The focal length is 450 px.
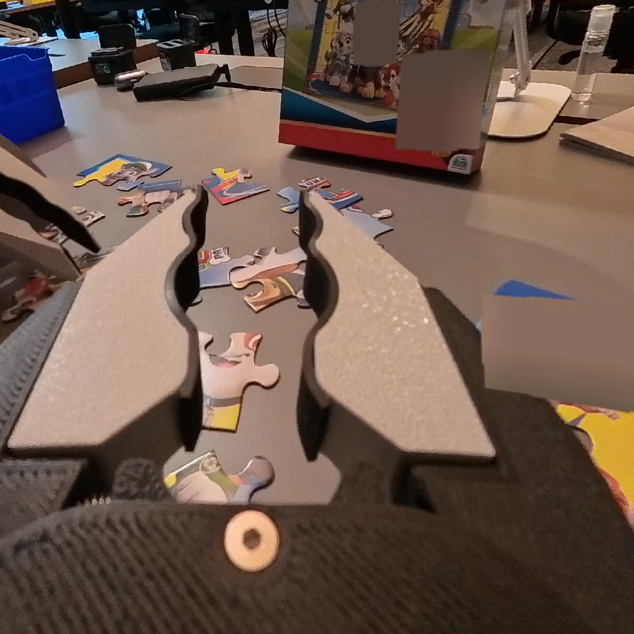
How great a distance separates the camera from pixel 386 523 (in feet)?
0.192

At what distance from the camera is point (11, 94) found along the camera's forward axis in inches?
18.49

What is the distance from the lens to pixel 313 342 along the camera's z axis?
0.276ft

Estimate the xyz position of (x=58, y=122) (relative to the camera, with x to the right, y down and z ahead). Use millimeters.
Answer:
(-357, -270, 535)

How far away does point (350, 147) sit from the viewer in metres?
0.382

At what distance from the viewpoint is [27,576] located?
0.049 metres

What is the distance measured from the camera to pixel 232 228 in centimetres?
33.1

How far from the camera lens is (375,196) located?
0.351 meters

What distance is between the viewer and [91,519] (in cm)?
5.4

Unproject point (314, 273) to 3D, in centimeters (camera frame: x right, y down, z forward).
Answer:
(-0.1, -1.2, 10.7)

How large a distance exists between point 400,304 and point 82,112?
0.694m

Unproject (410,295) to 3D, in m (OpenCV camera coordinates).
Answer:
(0.018, -0.006, 0.095)

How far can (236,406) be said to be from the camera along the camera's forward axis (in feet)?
0.714
